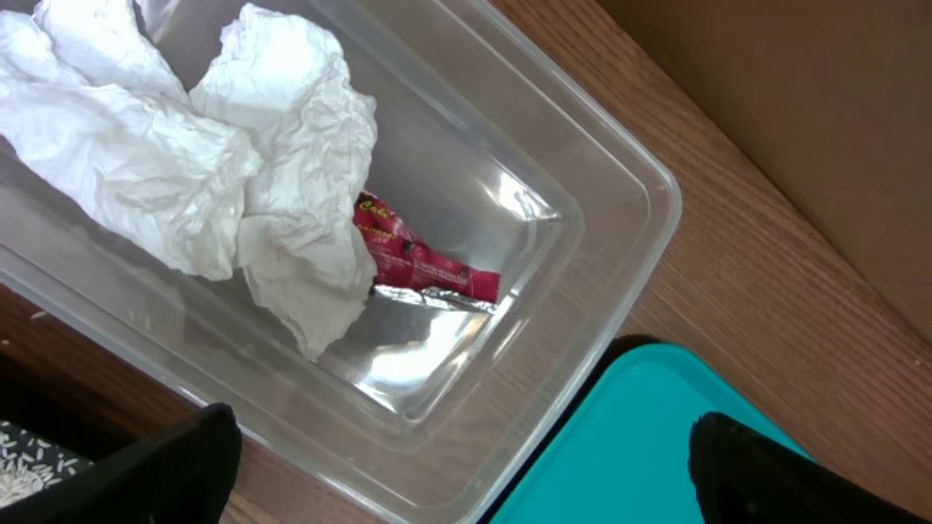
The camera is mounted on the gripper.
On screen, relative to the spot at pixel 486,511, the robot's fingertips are higher.
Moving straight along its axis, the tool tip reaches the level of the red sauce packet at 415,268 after 15.8cm.
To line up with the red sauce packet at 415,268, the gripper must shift left.
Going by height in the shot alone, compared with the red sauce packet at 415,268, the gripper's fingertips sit lower.
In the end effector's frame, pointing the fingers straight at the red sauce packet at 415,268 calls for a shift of 2.7cm left and 4.3cm down.
